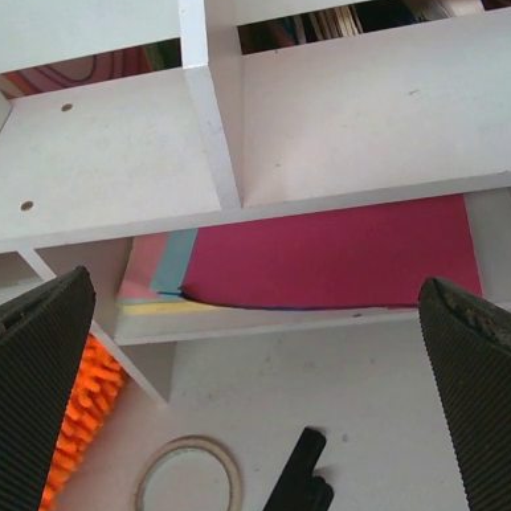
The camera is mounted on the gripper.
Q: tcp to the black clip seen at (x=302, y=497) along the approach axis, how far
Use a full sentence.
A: Moving straight along its axis, the tool tip reaches the level of the black clip seen at (x=302, y=497) after 0.5 inches.
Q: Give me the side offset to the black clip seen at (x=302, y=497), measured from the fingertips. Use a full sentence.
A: Measured left/right from the fingertips, the black clip seen at (x=302, y=497) sits 1.3 inches right.
